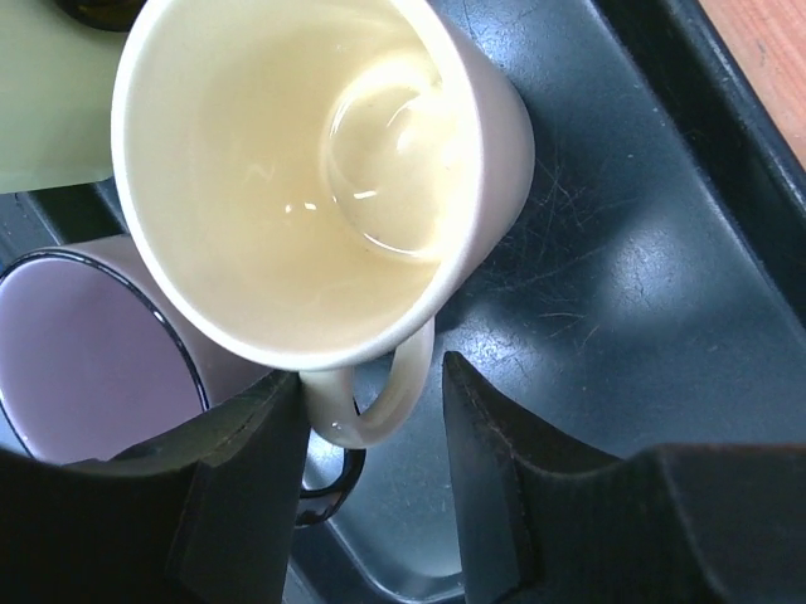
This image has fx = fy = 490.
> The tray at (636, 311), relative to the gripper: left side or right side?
right
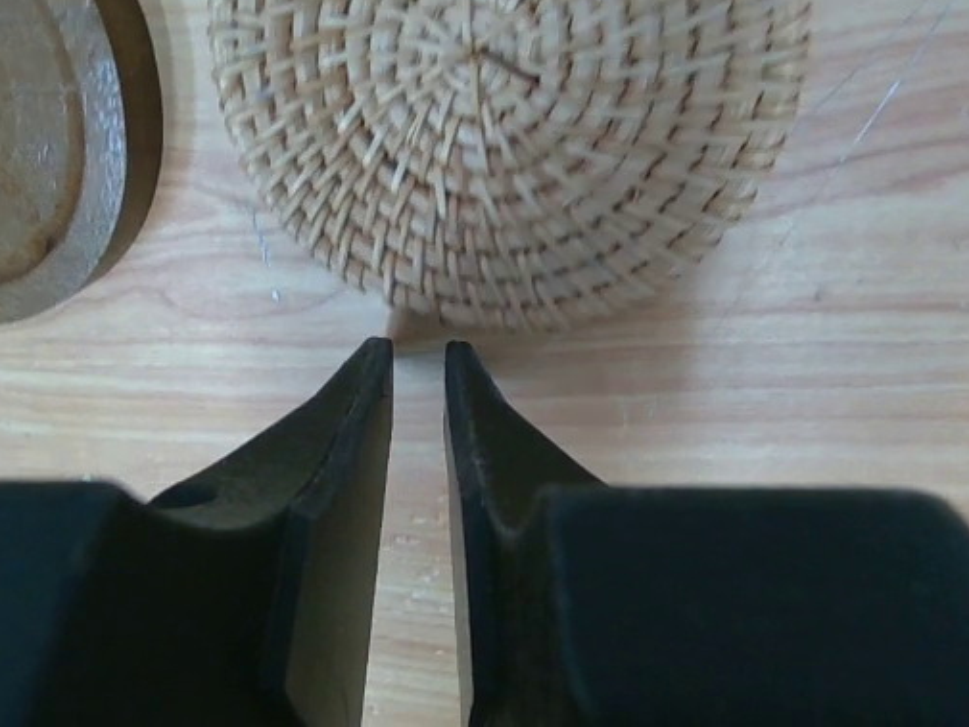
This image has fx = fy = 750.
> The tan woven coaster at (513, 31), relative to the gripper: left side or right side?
right
